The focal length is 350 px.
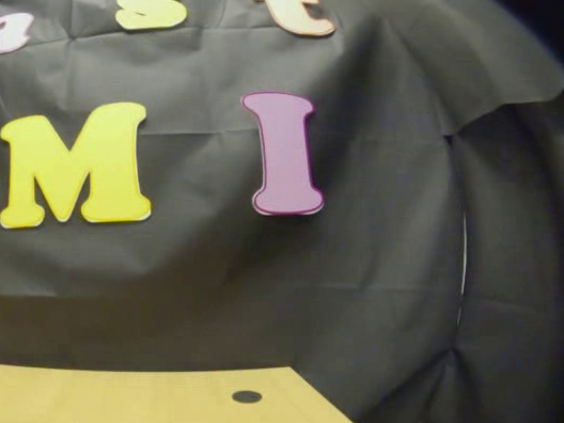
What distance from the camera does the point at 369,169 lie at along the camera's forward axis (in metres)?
0.799

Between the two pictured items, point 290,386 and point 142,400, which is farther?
point 290,386

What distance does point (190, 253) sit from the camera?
691 mm

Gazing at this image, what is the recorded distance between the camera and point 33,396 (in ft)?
1.285

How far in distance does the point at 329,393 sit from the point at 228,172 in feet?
2.025

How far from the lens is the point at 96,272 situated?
63.3 centimetres

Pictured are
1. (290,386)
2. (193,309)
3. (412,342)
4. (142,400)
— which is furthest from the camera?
(412,342)

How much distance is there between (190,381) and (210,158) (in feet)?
1.748

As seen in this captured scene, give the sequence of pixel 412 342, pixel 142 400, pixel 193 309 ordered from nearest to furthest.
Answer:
pixel 142 400 < pixel 193 309 < pixel 412 342

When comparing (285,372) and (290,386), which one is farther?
(285,372)

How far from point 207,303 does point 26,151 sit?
60.4 cm

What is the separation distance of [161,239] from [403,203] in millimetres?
578

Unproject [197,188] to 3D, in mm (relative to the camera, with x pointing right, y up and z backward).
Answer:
(-177, 56, -713)

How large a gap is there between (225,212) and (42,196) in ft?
1.397

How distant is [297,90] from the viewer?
2.587ft

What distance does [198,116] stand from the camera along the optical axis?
0.748 meters

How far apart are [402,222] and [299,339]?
15.45 inches

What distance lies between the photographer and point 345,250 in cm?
76.6

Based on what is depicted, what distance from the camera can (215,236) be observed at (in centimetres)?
70.6

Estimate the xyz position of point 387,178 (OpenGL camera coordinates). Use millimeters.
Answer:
(264, 98, -806)

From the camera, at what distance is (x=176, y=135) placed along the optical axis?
729mm

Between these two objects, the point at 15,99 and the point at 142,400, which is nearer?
the point at 142,400

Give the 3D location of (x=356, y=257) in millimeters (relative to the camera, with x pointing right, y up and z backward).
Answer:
(174, -107, -768)
